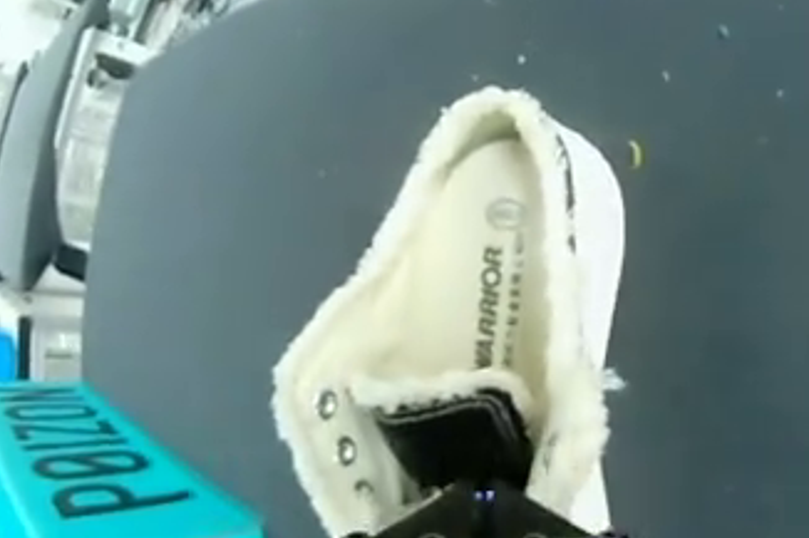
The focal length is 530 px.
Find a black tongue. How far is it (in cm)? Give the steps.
Position in the image: (470, 437)
Endpoints: (385, 438), (529, 438)
Span in pixels = 529 - 385 = 144 px
Real span: about 3.9 cm
Depth = focal length * real span / span in pixels = 530 * 3.9 / 144 = 14.4 cm
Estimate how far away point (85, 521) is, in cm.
22.5
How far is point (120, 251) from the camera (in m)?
0.447
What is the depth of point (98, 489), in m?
0.268
